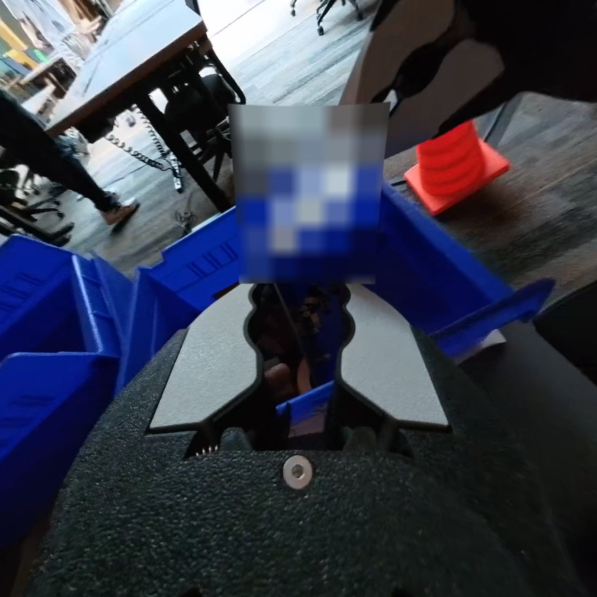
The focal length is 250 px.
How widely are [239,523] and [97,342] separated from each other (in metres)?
0.262

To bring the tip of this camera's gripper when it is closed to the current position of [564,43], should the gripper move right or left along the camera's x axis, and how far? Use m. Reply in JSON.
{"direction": "right", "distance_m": 0.136}

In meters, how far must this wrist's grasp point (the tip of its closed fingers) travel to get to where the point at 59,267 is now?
0.372

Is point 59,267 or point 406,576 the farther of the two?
point 59,267

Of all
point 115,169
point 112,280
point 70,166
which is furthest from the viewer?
point 115,169

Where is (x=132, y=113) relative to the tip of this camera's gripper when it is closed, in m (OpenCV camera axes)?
(-2.309, -2.559, 3.335)

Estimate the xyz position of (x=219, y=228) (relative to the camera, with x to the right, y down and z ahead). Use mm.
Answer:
(-89, -78, 280)

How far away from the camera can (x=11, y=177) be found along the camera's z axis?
2.517 m

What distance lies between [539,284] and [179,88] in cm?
226.4

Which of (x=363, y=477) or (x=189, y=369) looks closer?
(x=363, y=477)

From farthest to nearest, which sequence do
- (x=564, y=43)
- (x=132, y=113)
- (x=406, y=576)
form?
(x=132, y=113) → (x=564, y=43) → (x=406, y=576)

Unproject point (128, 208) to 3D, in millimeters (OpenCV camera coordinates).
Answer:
(-1432, -757, 2107)

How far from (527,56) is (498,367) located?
0.201 m

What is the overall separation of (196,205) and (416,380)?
207.4 cm

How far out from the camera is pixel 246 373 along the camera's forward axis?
0.246ft

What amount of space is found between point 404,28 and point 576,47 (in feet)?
0.305

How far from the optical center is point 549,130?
1.084 metres

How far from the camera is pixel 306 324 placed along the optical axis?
0.278 m

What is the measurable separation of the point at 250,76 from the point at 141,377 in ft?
11.846

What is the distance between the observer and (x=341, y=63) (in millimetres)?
2089

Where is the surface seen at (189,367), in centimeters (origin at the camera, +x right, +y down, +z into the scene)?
(-3.4, 2.1, 7.8)

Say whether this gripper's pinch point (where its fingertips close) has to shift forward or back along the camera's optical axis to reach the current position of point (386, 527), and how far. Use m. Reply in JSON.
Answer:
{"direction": "back", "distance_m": 0.102}

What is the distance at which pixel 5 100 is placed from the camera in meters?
1.436

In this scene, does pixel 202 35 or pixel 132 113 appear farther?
pixel 132 113

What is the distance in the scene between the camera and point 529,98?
120.6cm

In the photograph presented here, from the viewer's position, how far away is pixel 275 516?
0.044m

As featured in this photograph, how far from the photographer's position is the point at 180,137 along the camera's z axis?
123.6cm
